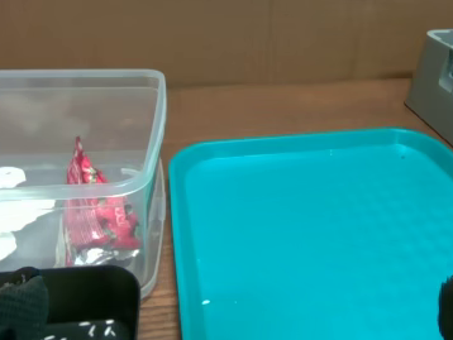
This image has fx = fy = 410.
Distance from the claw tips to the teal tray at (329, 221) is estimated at 279 millimetres.
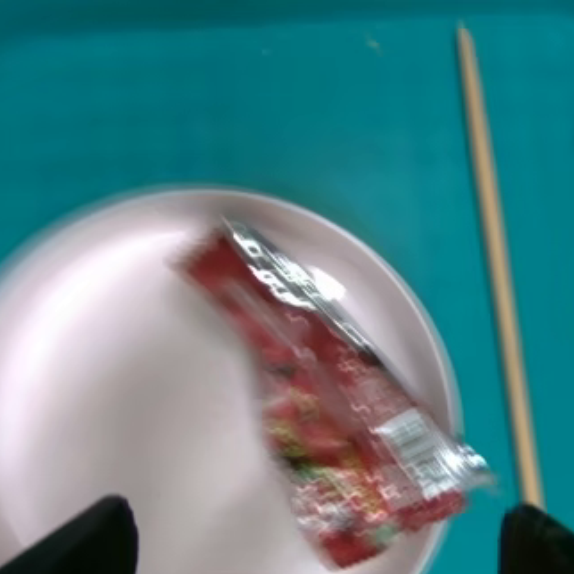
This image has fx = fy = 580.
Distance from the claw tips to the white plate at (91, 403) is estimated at 155 millimetres.
